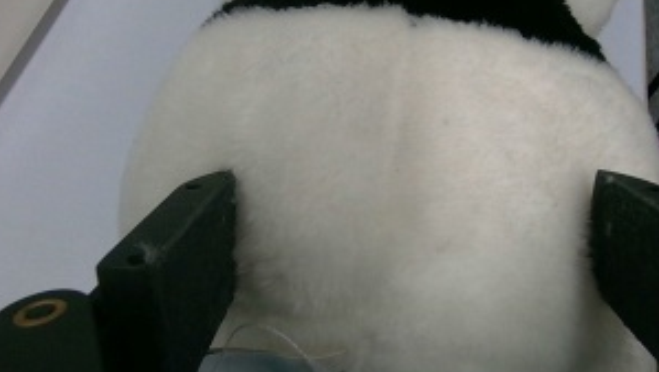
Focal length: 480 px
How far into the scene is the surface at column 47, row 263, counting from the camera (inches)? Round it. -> I'd estimate 8 inches.
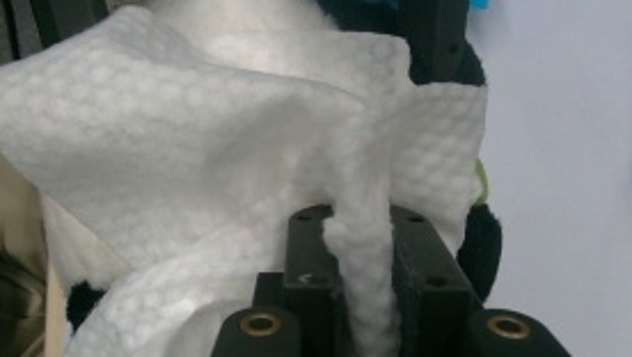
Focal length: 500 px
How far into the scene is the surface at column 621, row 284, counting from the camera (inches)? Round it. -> I'd estimate 10 inches.
